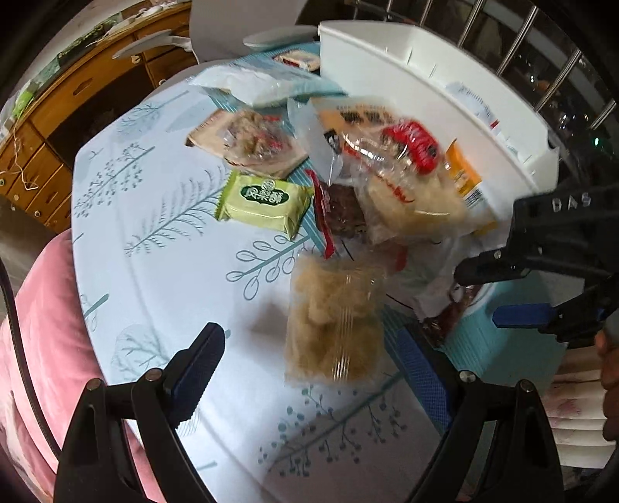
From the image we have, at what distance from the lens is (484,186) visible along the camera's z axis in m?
0.16

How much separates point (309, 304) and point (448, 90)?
1.035ft

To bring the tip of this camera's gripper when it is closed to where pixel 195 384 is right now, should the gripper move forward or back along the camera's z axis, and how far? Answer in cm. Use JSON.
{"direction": "back", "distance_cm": 5.1}

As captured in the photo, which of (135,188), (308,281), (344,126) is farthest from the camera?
(135,188)

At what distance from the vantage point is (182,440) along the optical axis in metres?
0.13

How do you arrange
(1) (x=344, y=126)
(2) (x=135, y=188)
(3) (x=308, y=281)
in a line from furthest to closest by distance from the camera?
(2) (x=135, y=188)
(1) (x=344, y=126)
(3) (x=308, y=281)

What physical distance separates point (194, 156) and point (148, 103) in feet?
0.61

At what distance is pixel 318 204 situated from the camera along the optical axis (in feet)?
0.55

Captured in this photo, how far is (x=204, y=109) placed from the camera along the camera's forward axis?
9.13 inches

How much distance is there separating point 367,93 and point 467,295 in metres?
0.24

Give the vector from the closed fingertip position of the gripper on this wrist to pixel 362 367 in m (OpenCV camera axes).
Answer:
(0.033, 0.030, 0.004)

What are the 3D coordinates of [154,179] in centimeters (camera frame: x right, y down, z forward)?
(-15.8, -8.5, 19.7)

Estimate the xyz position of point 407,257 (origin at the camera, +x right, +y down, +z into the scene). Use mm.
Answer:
(83, -4, 188)

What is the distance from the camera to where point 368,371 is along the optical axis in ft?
0.44

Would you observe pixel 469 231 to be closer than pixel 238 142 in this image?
No

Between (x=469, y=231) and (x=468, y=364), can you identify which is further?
(x=469, y=231)

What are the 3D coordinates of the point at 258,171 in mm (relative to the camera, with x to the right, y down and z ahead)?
(-41, -74, 182)

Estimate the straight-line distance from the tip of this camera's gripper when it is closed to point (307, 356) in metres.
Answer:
0.02

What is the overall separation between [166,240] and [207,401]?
0.14 metres

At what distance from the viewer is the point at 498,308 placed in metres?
0.15

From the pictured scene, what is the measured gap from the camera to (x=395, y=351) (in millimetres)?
165

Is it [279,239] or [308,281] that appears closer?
[308,281]

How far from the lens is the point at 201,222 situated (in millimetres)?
186

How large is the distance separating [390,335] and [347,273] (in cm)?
6.4

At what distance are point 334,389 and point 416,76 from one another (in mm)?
274

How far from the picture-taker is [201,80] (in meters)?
0.20

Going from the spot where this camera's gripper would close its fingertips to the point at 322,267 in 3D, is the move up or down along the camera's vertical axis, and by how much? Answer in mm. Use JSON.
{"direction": "up", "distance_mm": 31}
